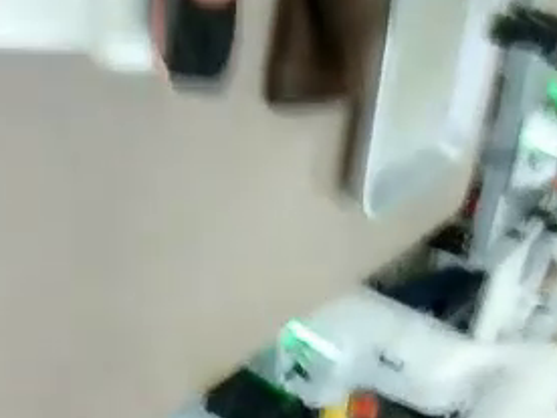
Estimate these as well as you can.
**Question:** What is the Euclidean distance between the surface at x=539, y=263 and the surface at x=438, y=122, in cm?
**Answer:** Best guess: 191.4cm.

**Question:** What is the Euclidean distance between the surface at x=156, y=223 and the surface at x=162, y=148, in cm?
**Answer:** Best guess: 5.2cm.

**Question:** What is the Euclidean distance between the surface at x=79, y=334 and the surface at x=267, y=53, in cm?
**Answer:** Best guess: 23.3cm.

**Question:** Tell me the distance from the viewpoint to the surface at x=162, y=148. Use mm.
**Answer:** It's roughly 452mm from the lens.

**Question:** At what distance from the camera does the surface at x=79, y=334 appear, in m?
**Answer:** Estimated at 0.447m.

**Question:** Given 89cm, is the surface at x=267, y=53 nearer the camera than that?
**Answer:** Yes.

